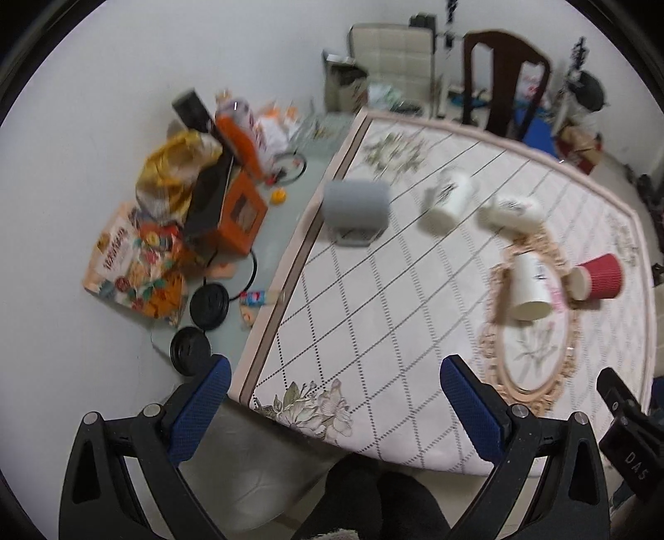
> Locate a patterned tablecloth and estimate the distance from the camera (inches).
(373,332), 14.8 in
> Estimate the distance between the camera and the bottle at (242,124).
The depth is 15.4 in.
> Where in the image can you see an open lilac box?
I can't tell, because I don't see any open lilac box.
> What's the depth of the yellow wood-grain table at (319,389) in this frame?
I can't tell, because I don't see any yellow wood-grain table.
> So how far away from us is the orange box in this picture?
About 16.6 in from the camera.
